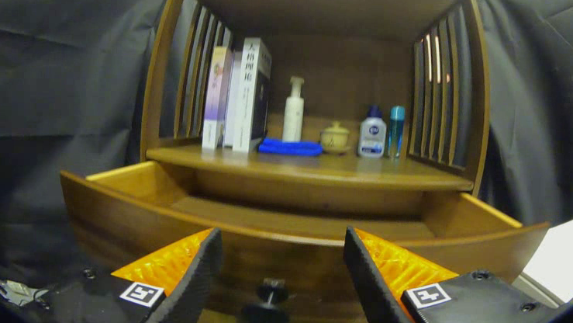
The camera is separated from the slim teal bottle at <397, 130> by 0.560m.
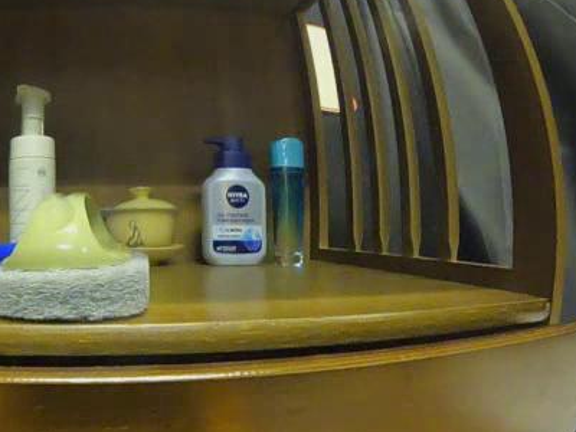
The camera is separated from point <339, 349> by 0.185m.
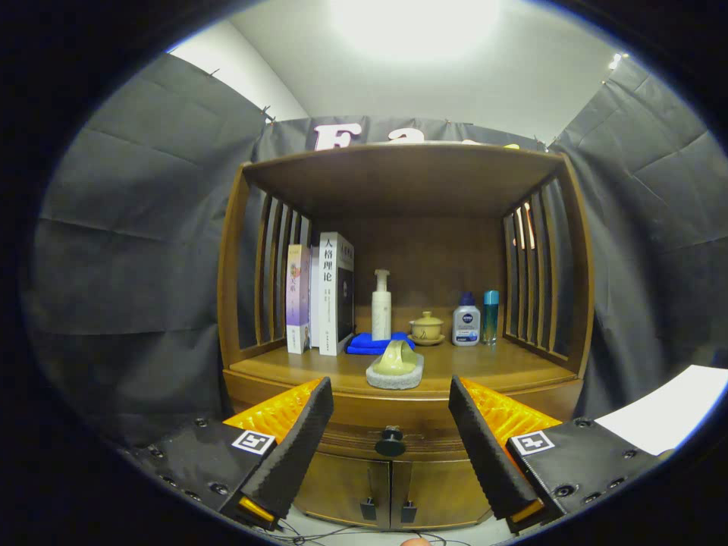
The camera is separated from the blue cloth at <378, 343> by 0.468m.
